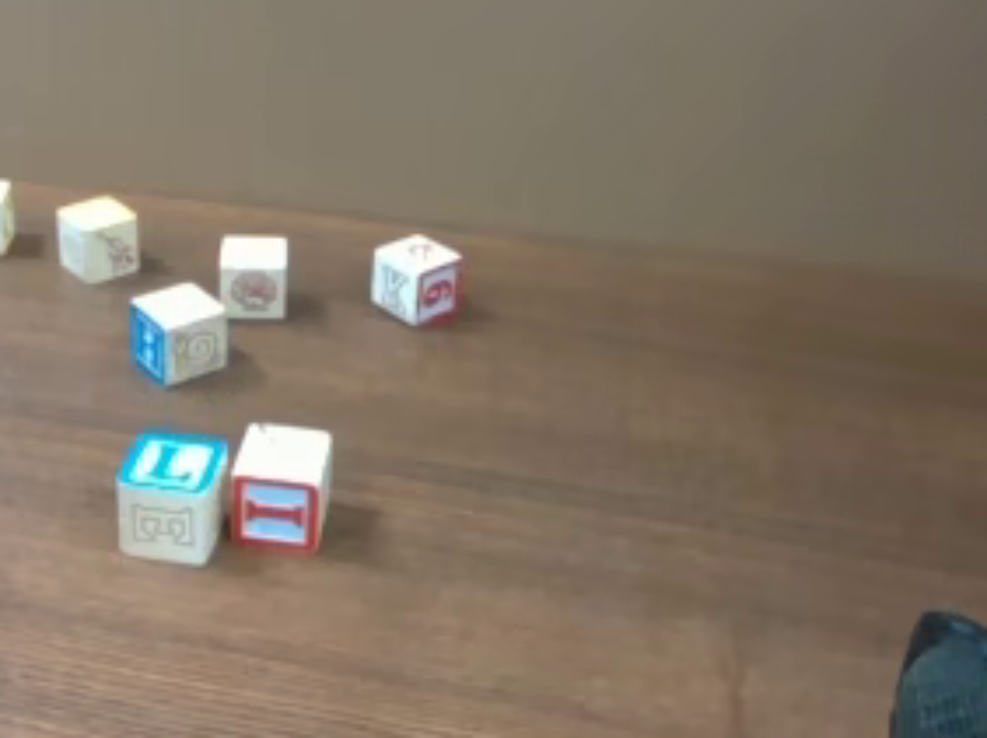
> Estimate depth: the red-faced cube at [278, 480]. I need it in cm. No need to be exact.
38 cm
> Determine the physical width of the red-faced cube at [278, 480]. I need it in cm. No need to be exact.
3 cm
